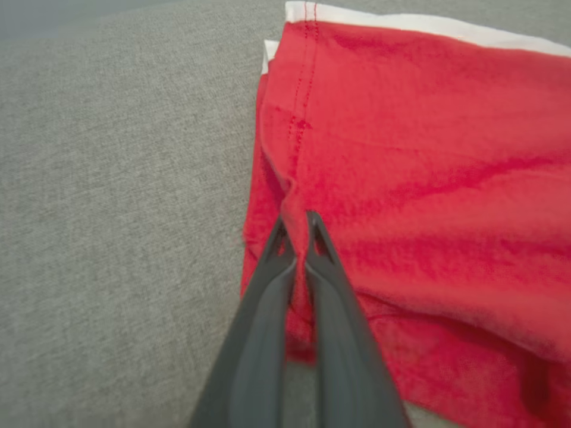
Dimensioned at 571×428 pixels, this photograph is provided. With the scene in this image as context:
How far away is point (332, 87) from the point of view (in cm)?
13.1

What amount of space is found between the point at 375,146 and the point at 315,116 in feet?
0.094

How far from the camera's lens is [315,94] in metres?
0.129

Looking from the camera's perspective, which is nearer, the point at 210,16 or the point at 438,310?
the point at 438,310

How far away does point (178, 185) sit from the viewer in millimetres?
112

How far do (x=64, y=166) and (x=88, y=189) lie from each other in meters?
0.018

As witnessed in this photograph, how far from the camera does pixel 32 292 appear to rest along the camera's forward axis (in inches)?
3.60

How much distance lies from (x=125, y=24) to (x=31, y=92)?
0.074 metres

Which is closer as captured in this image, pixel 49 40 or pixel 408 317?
pixel 408 317

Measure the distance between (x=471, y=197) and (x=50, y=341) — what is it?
0.501 ft

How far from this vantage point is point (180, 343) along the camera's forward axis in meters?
0.087

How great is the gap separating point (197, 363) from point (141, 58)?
0.154m

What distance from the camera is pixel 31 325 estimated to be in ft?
0.285

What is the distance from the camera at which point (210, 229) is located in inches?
4.09

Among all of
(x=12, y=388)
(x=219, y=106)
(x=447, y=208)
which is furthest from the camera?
(x=219, y=106)

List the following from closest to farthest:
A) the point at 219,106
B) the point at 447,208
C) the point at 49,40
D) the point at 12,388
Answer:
the point at 12,388 < the point at 447,208 < the point at 219,106 < the point at 49,40

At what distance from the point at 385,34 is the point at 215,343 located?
15.9cm

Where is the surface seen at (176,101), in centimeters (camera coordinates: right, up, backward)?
(-5.2, 5.3, -13.4)

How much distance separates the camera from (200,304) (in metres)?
0.092

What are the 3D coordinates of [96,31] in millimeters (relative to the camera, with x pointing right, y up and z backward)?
(-117, 113, -169)

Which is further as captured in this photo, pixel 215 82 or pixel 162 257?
pixel 215 82

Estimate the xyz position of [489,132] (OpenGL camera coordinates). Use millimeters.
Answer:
(91, 36, -126)

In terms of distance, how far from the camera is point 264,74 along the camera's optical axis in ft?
0.457
